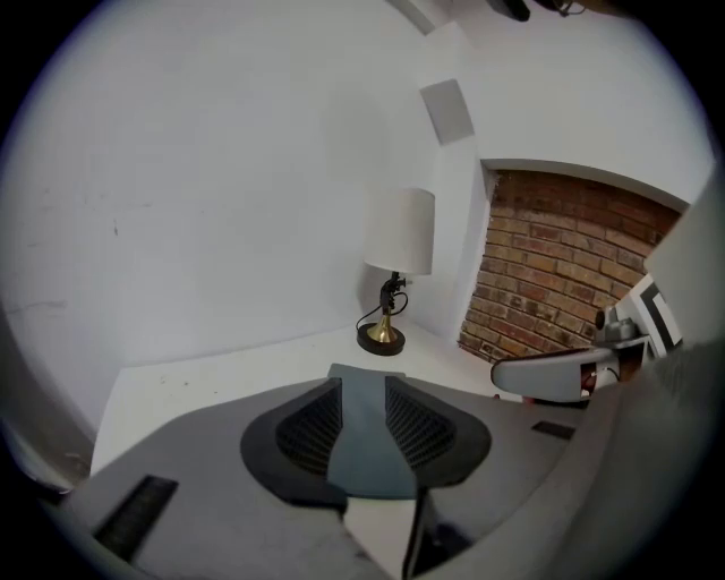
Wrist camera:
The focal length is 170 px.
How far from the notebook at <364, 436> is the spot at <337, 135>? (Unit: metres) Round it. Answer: 0.59 meters.
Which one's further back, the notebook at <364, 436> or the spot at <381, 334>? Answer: The spot at <381, 334>.
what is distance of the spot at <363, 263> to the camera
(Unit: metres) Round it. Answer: 0.48 meters.
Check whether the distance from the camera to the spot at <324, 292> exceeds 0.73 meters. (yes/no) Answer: No.
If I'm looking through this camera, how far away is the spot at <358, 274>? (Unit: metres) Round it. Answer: 0.48 meters.
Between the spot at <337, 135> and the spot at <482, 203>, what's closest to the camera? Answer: The spot at <337, 135>.
